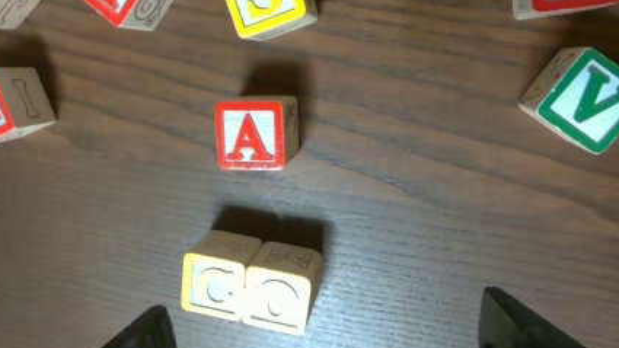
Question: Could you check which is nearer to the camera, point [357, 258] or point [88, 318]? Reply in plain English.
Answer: Between point [357, 258] and point [88, 318], the one that comes first in depth is point [357, 258].

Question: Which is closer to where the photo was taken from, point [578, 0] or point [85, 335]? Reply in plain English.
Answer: From the camera's viewpoint, the closer of point [578, 0] and point [85, 335] is point [578, 0].

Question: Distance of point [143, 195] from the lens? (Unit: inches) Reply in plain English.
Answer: Point [143, 195] is at a depth of 9.8 in.

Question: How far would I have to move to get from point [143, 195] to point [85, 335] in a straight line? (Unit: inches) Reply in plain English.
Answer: Straight-line distance, point [143, 195] to point [85, 335]: 3.9 in.

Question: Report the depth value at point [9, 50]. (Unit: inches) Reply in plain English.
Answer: The depth at point [9, 50] is 9.6 in.

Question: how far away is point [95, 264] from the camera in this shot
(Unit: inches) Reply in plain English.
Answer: Seen from the camera, point [95, 264] lies at a depth of 10.4 in.

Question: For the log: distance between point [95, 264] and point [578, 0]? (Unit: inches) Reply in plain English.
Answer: Point [95, 264] and point [578, 0] sit about 10.3 in from each other.

